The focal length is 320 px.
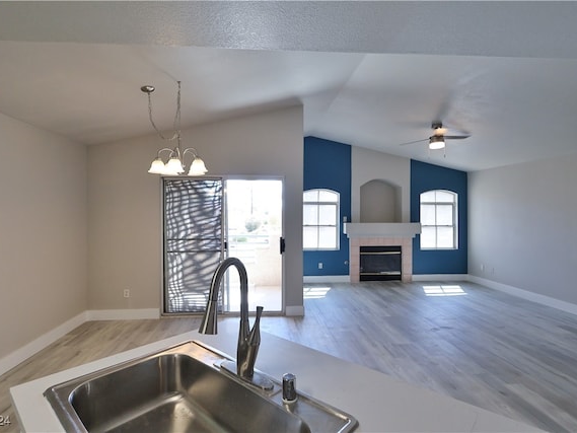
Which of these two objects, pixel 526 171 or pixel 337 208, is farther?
pixel 337 208

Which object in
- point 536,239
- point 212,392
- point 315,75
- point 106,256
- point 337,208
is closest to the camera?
point 212,392

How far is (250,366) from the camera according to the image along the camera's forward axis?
1.06 m

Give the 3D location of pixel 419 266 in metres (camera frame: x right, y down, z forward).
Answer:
(2.98, 1.14, 7.33)

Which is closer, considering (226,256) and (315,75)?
(315,75)

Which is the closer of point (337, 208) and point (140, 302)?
point (140, 302)

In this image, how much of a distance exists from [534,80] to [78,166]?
5296 millimetres

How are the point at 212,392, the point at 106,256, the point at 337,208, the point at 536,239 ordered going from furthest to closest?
the point at 337,208, the point at 536,239, the point at 106,256, the point at 212,392

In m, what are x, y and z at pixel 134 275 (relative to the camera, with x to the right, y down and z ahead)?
(-2.15, 0.82, 4.33)

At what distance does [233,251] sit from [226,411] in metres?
3.93

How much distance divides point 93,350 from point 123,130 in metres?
2.60

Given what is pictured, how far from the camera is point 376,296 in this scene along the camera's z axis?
230 inches

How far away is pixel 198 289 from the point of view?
447 centimetres

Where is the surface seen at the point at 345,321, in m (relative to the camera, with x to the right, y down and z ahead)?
(0.78, 1.46, 4.40)

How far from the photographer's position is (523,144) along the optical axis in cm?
497

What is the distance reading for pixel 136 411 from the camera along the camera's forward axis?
1.14 m

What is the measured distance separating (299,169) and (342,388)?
376cm

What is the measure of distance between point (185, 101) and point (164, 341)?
280cm

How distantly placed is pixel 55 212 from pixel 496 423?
14.1 ft

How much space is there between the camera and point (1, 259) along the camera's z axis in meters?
2.81

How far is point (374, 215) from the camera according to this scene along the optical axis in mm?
7560

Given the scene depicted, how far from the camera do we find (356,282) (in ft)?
23.1

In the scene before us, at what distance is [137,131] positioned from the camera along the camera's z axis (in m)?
4.09
